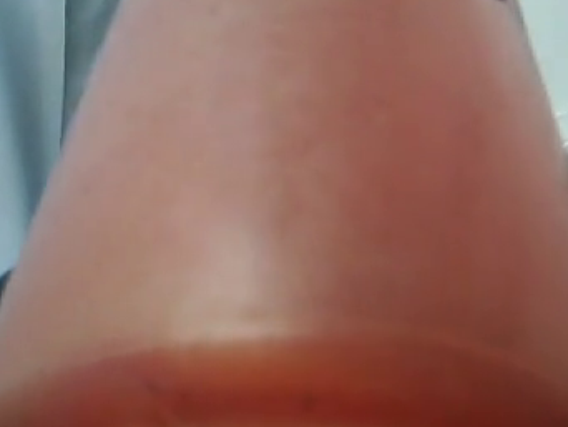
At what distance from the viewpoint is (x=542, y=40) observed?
0.406 meters

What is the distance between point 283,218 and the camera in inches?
2.95

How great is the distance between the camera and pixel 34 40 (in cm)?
101.9

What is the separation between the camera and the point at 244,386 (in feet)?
0.227

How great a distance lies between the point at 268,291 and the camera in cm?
7.1

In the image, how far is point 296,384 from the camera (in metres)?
0.069

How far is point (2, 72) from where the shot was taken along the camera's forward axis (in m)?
1.001

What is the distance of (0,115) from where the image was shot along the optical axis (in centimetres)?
102.3

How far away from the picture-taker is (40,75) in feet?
3.406
